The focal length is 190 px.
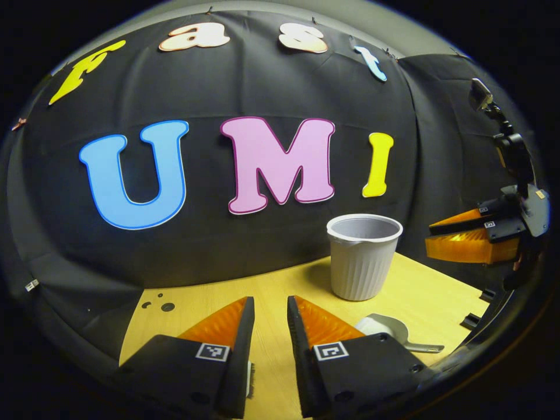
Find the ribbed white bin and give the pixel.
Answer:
(363,256)

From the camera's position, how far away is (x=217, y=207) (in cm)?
36.0

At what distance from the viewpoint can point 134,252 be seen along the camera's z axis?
0.315 meters

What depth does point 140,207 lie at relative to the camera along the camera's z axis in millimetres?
292

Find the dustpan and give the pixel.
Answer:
[388, 329]

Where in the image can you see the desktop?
(417, 297)

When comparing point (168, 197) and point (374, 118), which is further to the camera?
point (374, 118)

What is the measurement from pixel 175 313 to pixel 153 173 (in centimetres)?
35.5

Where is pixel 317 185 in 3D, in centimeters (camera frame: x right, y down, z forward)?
(8.8, -6.6, 42.9)

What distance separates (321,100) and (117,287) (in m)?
0.740

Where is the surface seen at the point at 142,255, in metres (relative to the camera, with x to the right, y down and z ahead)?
(-0.310, 0.117, 0.326)

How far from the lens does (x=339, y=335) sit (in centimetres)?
6.9

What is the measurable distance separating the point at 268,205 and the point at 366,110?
15.79 inches

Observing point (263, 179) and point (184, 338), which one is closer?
point (184, 338)

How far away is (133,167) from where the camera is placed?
0.262 metres

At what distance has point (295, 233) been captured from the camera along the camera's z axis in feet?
1.501

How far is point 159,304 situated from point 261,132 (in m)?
0.513

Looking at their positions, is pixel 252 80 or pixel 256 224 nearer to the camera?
pixel 252 80

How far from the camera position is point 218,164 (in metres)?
0.331

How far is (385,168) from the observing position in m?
0.501
